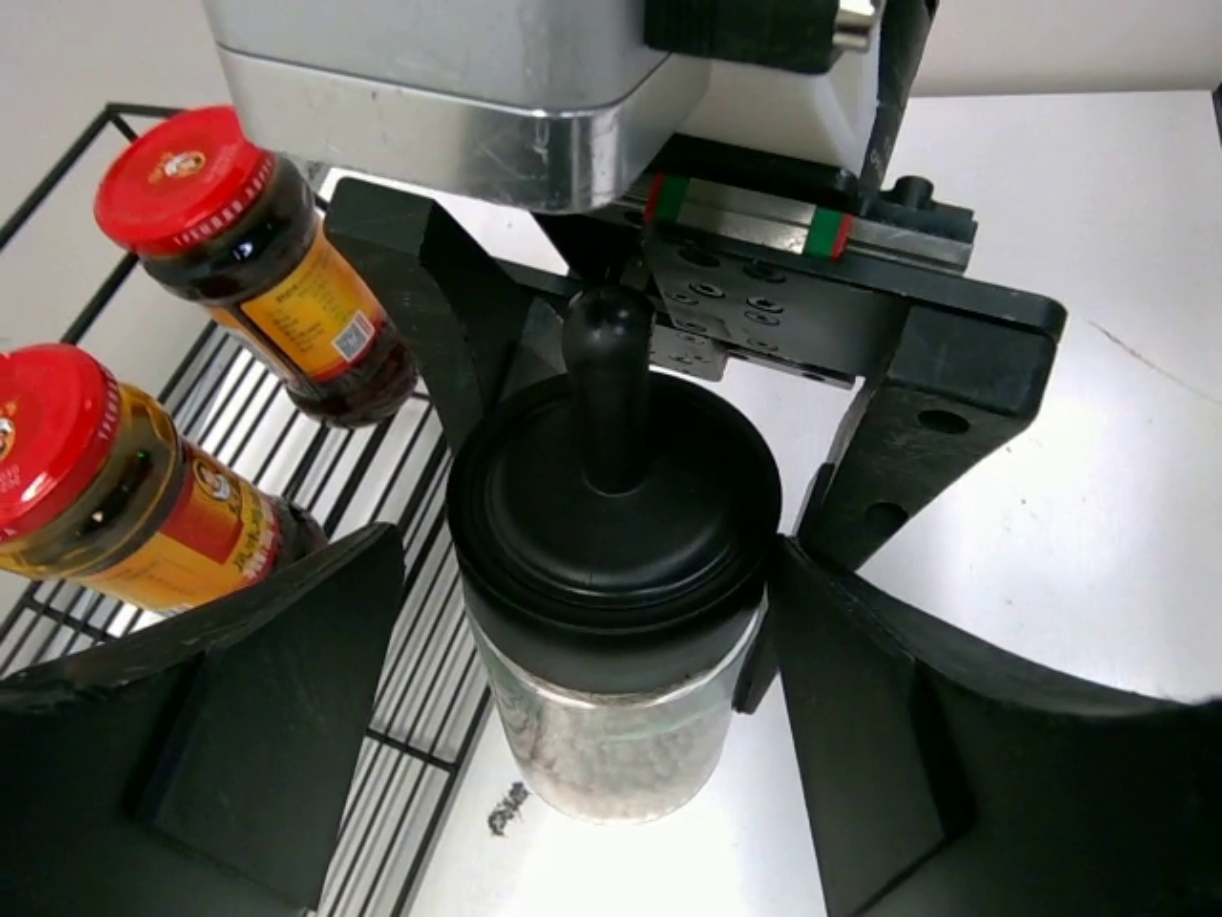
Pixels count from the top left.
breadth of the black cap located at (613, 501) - 6.3 cm
